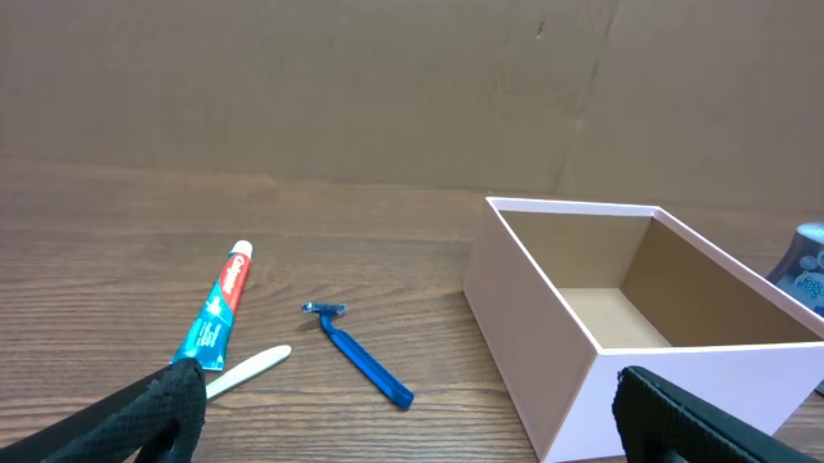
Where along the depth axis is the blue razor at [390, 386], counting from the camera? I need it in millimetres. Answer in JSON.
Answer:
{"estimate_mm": 294}
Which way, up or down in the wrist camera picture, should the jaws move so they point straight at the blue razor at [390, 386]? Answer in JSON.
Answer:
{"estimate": "down"}
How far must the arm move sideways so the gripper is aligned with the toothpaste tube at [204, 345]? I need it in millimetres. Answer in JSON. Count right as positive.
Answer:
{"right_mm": -149}
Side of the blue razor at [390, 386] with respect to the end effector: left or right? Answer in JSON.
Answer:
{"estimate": "left"}
